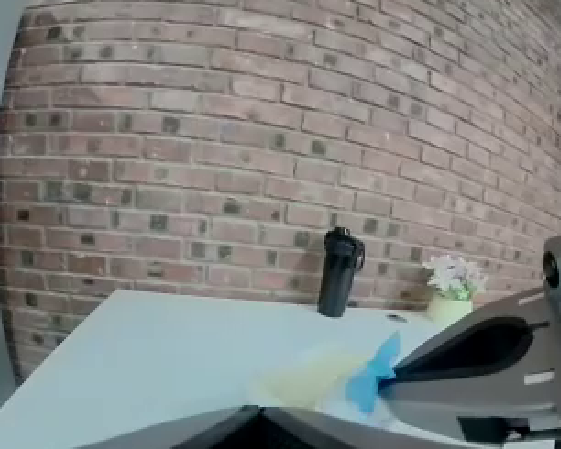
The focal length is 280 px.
From the camera, how far is the box near (305, 383)? In inches, please.
=> 13.9 inches
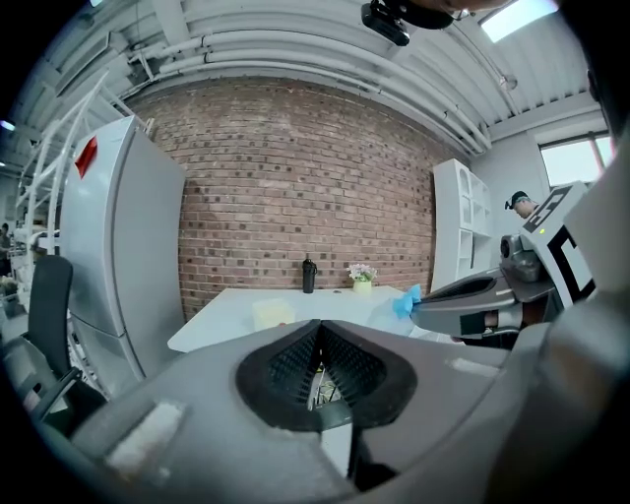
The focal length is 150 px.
From the camera, how far is point (333, 179)? In inches, please.
=> 38.8 inches
